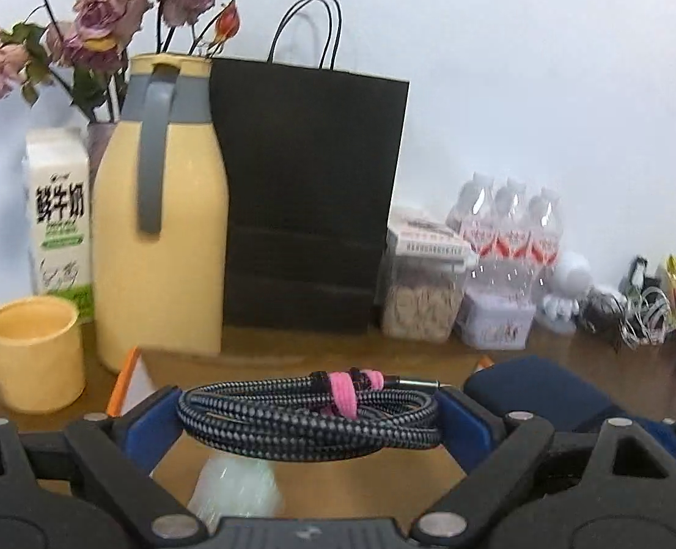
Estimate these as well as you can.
In camera coordinates, the yellow mug at (29, 356) has a depth of 12.5 in.
The range from the camera to the open cardboard box at (216, 359) is 14.6 in.
Measured from the camera, the closer of the spot at pixel (155, 301) and the spot at pixel (321, 331) is the spot at pixel (155, 301).
The estimated depth of the spot at pixel (94, 274) from the camera is 16.0 in.
By my estimate, the spot at pixel (450, 216) is 26.9 in from the camera.
In camera coordinates, the spot at pixel (191, 459) has a depth of 13.2 in.
Seen from the camera, the spot at pixel (297, 194) lies at a depth of 21.0 in.
